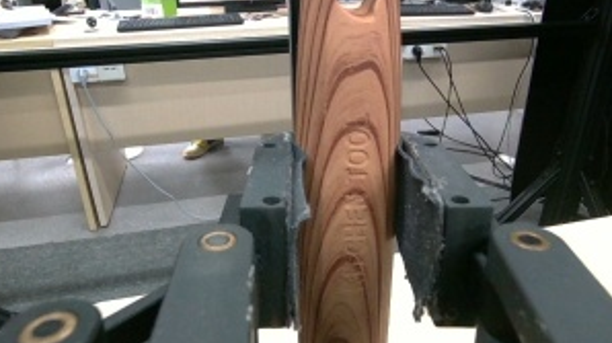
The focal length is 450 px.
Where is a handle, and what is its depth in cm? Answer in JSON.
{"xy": [348, 146], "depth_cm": 9.8}
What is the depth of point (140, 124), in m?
1.570
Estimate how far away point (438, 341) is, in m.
0.467
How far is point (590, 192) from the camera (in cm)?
140.0
